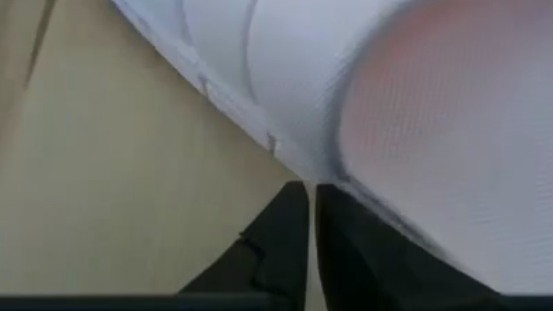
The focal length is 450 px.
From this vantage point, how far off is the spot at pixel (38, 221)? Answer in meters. 0.122 m or so.
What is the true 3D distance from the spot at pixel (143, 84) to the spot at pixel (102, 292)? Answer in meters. Approximately 0.059 m.
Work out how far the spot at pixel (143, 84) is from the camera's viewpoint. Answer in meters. 0.135 m or so.
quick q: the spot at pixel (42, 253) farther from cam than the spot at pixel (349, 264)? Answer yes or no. yes
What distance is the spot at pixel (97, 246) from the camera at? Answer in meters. Its depth is about 0.122 m.
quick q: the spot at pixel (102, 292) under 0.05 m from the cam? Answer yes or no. no
